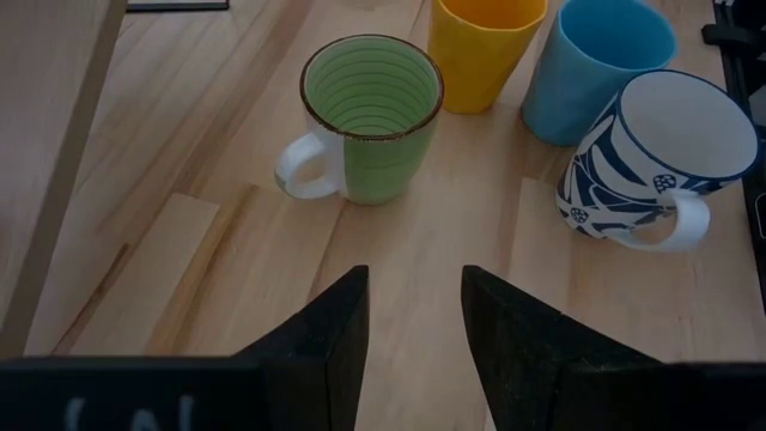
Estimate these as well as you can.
Operator: If we want the green mug at column 371, row 78 and the patterned mug at column 668, row 145 less likely to touch, which way should the patterned mug at column 668, row 145 be nudged sideways in the picture, left or right?
Robot: right
Operator: Which side of the green mug at column 371, row 78 needs a block so the patterned mug at column 668, row 145 can't slide sideways into it, left or right, from the camera's view?
Robot: right
